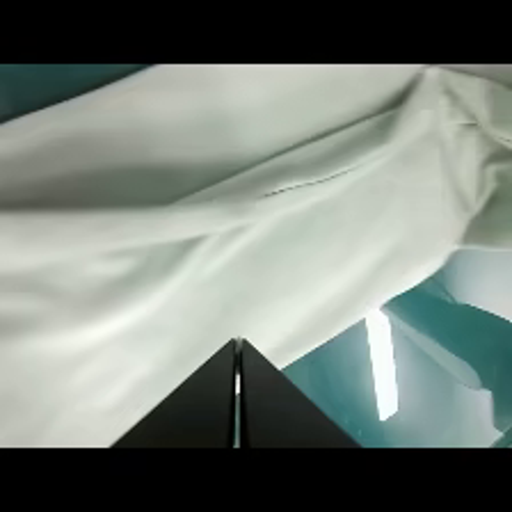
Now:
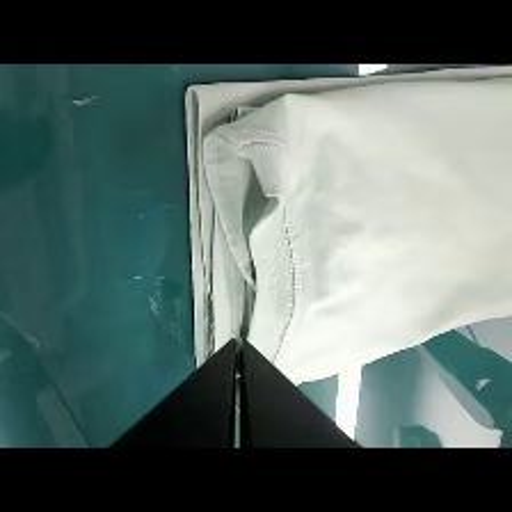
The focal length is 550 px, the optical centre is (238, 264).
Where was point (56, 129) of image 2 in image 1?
out of view
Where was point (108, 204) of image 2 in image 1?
out of view
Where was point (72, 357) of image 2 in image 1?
out of view
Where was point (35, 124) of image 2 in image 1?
out of view
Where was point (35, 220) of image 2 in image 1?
out of view
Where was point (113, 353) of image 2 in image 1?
out of view
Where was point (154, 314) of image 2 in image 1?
out of view
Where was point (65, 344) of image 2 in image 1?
out of view
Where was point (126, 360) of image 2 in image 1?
out of view
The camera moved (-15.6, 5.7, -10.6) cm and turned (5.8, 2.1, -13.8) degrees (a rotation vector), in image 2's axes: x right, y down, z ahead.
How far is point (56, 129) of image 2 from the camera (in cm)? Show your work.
In image 1: out of view, so can't triangulate
Depth by eye ≈ 26.2 cm
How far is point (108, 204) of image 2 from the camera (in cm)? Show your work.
In image 1: out of view, so can't triangulate
Depth by eye ≈ 28.9 cm
